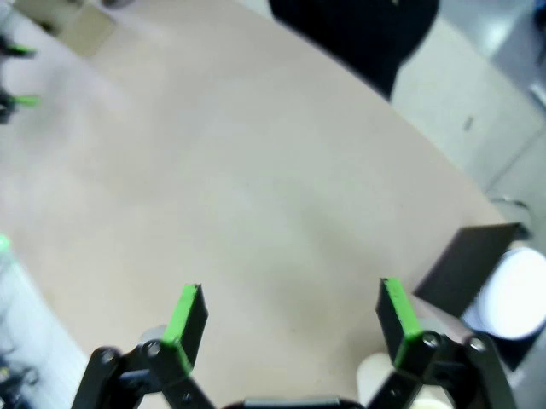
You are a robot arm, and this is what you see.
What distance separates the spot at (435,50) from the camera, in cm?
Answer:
122.5 centimeters
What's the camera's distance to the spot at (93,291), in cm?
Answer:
41.1 centimeters
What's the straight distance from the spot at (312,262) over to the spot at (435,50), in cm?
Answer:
140.5 centimeters
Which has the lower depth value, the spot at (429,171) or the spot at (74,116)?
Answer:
the spot at (429,171)
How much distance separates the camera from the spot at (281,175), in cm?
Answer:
39.0 centimeters
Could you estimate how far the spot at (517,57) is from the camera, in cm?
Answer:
115.1 centimeters
